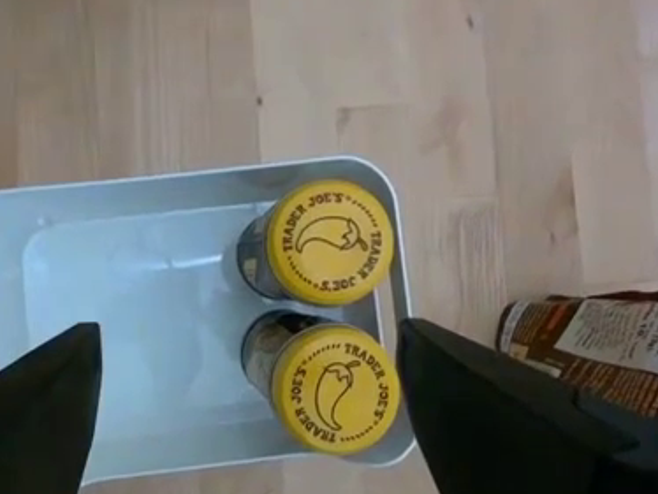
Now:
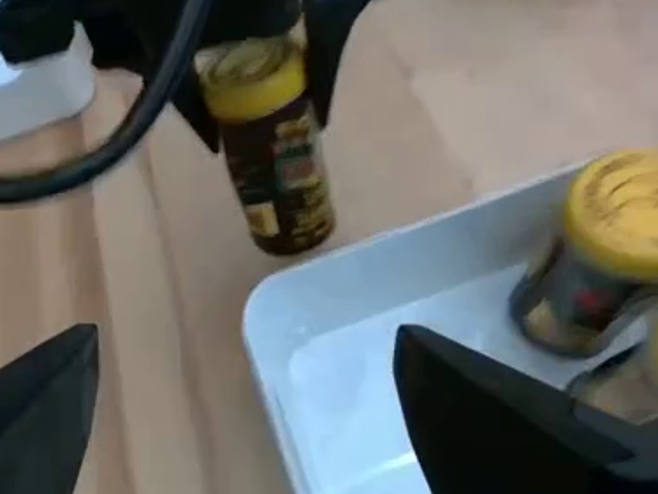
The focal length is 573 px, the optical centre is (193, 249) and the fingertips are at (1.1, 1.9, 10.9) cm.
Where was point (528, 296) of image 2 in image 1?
[247, 246]
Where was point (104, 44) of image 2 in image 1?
out of view
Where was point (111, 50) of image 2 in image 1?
out of view
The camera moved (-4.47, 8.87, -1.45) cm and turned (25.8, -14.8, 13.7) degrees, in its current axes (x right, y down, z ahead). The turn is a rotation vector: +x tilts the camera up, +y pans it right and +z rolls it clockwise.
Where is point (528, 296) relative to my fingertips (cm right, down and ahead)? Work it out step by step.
Match in image 1: (247, 246)
Lens distortion: small
Without the rotation = (247, 246) rotated by (-25.8, 14.8, -13.7) degrees = (451, 494)
Parallax in y = 494 − 296 = 198 px
Pixels from centre = 494 − 249 = 245 px
Depth = (focal length × move down − pixels from centre × move ahead) / parallax = (573 × 8.87 − 245 × (-1.45)) / 198 = (5082.51 − (-355.25)) / 198 = 5437.76 / 198 = 27.5 cm
Right of the camera = (x − centre x) × depth / focal length = (528 − 193) × 27.5 / 573 = 16.1 cm
Down from the camera = (y − centre y) × depth / focal length = (296 − 249) × 27.5 / 573 = 2.3 cm
Offset = (right, down, depth) − fingertips = (16.1, 2.3, 27.5) − (1.1, 1.9, 10.9) = (15.0, 0.4, 16.6) cm
If I closed now, would that point be between the fingertips? no
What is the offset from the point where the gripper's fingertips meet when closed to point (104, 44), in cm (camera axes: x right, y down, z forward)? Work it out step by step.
Match in image 1: out of view, so can't triangulate
Depth by eye ≈ 22.0 cm
Right of the camera = (x − centre x) × depth / focal length = (104 − 193) × 22.0 / 573 = -3.4 cm
Down from the camera = (y − centre y) × depth / focal length = (44 − 249) × 22.0 / 573 = -7.9 cm
Offset = (right, down, depth) − fingertips = (-3.4, -7.9, 22.0) − (1.1, 1.9, 10.9) = (-4.5, -9.8, 11.1) cm
If I closed now, would that point be between the fingertips? no
